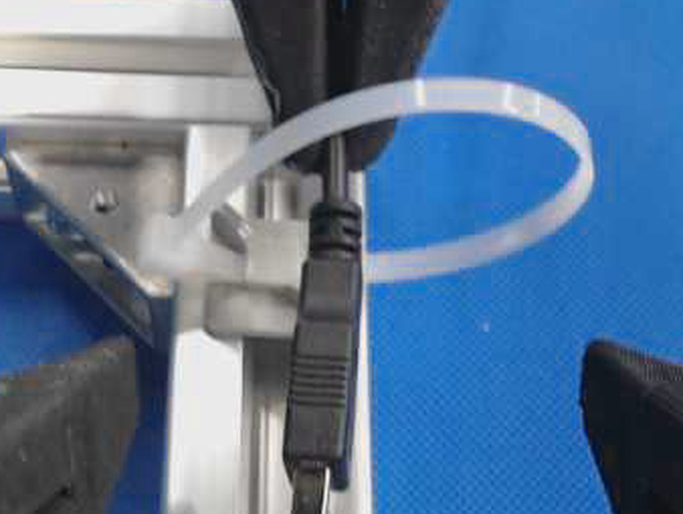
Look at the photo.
**Question:** I'm checking: point x=255, y=102 further than 0.5 meters from the camera? Write 1 for yes and 0 for no.
**Answer:** 0

**Question:** Which is nearer in depth, point x=130, y=164 or point x=475, y=39?
**Answer:** That would be point x=130, y=164.

**Question:** What's the z-distance of point x=207, y=480 from the camera?
**Answer:** It's roughly 0.178 meters from the lens.

**Question:** Depth reading at point x=19, y=391?
**Answer:** Roughly 0.123 meters.

**Question:** What's the depth to point x=237, y=173?
**Answer:** About 0.173 meters from the camera.

**Question:** From point x=237, y=173, how far is point x=19, y=391?
**Answer:** Around 0.058 meters, point to point.

**Question:** Is point x=279, y=69 out past 0.3 meters from the camera? Write 1 for yes and 0 for no.
**Answer:** 0

